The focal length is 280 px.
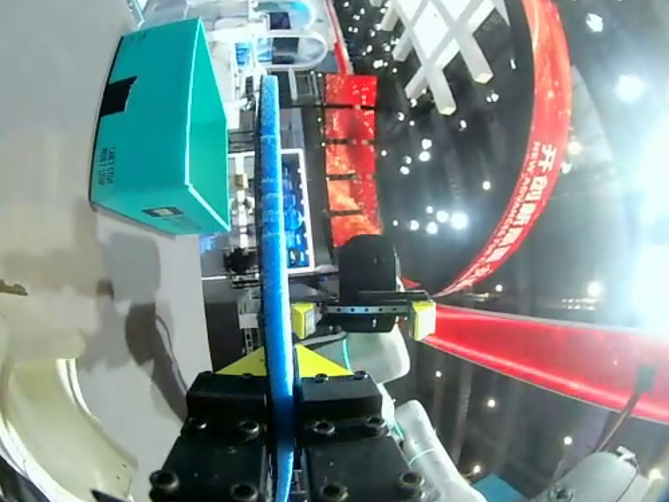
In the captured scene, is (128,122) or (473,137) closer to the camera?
(128,122)

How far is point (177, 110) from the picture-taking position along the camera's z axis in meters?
0.28

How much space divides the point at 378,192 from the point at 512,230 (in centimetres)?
325.0

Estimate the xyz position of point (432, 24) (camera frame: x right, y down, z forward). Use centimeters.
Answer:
(215.0, -444.7, 408.5)

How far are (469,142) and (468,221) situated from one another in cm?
143.6

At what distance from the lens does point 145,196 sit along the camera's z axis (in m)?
0.28

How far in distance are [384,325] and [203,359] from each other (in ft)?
2.21

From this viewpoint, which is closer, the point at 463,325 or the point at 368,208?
the point at 463,325

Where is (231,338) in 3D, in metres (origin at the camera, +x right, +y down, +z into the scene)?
(-0.868, 0.756, 2.240)

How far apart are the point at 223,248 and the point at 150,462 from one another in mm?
5276

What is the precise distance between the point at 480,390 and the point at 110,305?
5.73 m

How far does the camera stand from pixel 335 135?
233.92 inches

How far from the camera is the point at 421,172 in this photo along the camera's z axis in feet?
18.57

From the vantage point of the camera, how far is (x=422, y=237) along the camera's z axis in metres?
5.79

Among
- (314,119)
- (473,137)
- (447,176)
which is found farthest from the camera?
(314,119)

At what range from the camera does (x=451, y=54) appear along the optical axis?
4.08 m

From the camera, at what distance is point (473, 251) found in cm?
469.3

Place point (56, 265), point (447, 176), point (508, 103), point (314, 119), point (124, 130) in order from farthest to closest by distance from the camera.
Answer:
point (314, 119) > point (447, 176) > point (508, 103) > point (124, 130) > point (56, 265)

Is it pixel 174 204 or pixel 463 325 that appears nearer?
pixel 174 204

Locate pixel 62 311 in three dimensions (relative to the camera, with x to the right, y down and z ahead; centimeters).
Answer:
(-27.7, 6.7, 18.6)

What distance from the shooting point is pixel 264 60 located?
4960 millimetres

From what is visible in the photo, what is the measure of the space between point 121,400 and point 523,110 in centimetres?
509.6

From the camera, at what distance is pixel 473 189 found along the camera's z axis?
4.58 metres
